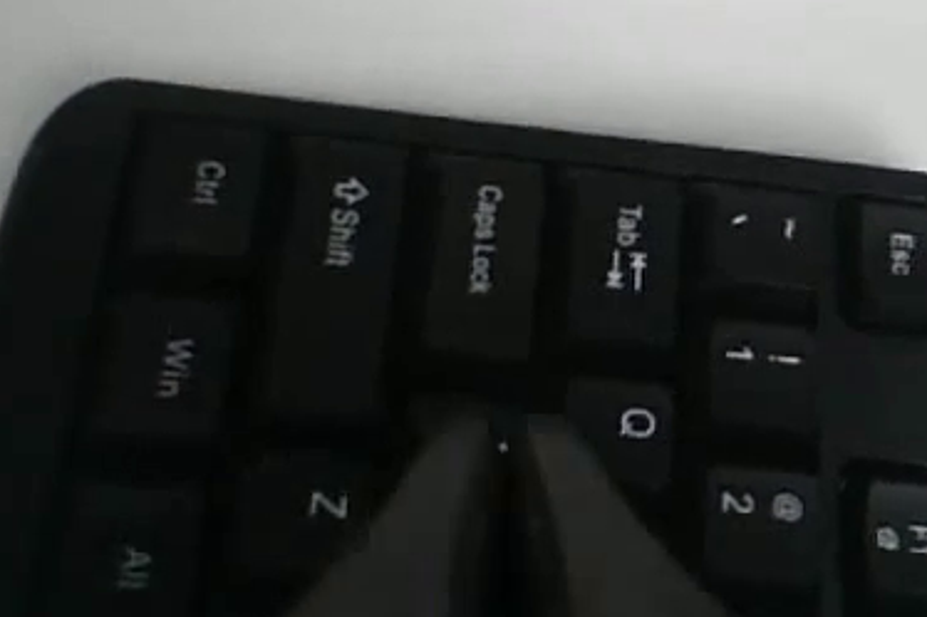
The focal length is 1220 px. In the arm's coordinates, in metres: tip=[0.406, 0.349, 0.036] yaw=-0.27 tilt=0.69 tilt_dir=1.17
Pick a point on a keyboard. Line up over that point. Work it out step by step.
Keyboard: at (244, 293)
Going straight down, the gripper lands at: (452, 586)
Offset right in the picture ≈ -0.029 m
Offset up in the picture ≈ 0.034 m
Picture right, in the arm's axes = (cos(yaw), sin(yaw)) = (cos(-0.27), sin(-0.27)) = (0.964, -0.267)
Picture up, in the arm's axes = (-sin(yaw), cos(yaw)) = (0.267, 0.964)
Move = offset right × picture right + offset up × picture up = -0.029 × (0.964, -0.267) + 0.034 × (0.267, 0.964) = (-0.019, 0.041) m
Target = tip + move = (0.406, 0.349) + (-0.019, 0.041) = (0.387, 0.390) m
Distance to move = √((-0.019)² + 0.041²) = 0.045 m
Lined up to begin with (within 0.02 m)? 0.045 ≥ 0.02, so no
